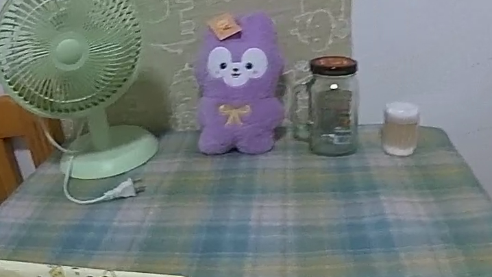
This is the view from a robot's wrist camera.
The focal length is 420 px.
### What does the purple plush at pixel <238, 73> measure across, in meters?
0.121 m

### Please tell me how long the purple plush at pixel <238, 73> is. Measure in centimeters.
21.6 cm

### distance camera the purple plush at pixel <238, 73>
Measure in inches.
24.6 in

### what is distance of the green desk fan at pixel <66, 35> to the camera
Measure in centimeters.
48.3 cm

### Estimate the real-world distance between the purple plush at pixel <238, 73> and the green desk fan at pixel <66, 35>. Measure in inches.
10.2 in

